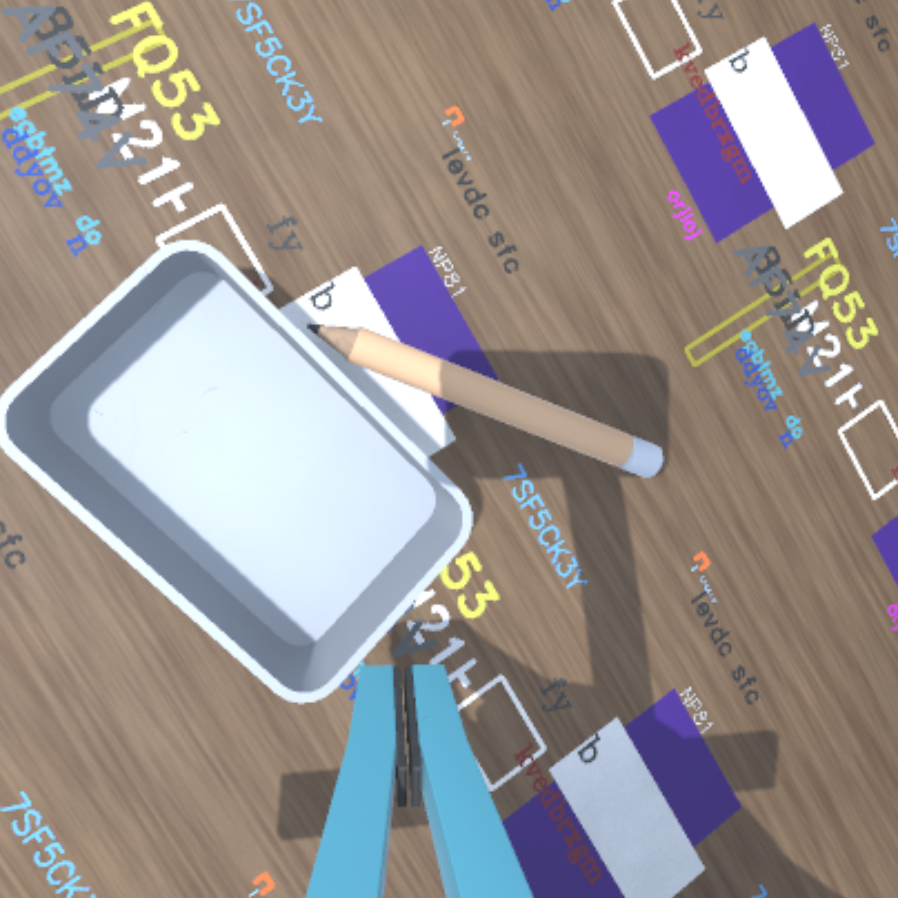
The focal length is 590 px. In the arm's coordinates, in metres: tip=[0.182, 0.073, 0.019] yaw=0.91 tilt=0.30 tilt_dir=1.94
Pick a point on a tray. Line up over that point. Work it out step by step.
Tray: at (236, 470)
Spot straight below the gripper: (379, 628)
Offset right in the image ≈ -0.039 m
Offset up in the image ≈ 0.046 m
Image right, in the arm's axes = (cos(yaw), sin(yaw)) = (cos(0.91), sin(0.91)) = (0.614, 0.790)
Image up, in the arm's axes = (-sin(yaw), cos(yaw)) = (-0.790, 0.614)
Move = offset right × image right + offset up × image up = -0.039 × (0.614, 0.790) + 0.046 × (-0.790, 0.614) = (-0.060, -0.003) m
Goal = tip + move = (0.182, 0.073) + (-0.060, -0.003) = (0.122, 0.070) m
Length of the move = √((-0.060)² + (-0.003)²) = 0.060 m
Lined up to begin with (within 0.02 m)? 0.060 ≥ 0.02, so no
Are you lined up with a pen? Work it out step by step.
Pen: at (492, 398)
Spot straight below the gripper: (379, 628)
Offset right in the image ≈ 0.029 m
Offset up in the image ≈ 0.065 m
Image right, in the arm's axes = (cos(yaw), sin(yaw)) = (cos(0.91), sin(0.91)) = (0.614, 0.790)
Image up, in the arm's axes = (-sin(yaw), cos(yaw)) = (-0.790, 0.614)
Move = offset right × image right + offset up × image up = 0.029 × (0.614, 0.790) + 0.065 × (-0.790, 0.614) = (-0.034, 0.063) m
Goal = tip + move = (0.182, 0.073) + (-0.034, 0.063) = (0.148, 0.136) m
Length of the move = √((-0.034)² + 0.063²) = 0.072 m
Lined up (within 0.02 m)? 0.072 ≥ 0.02, so no
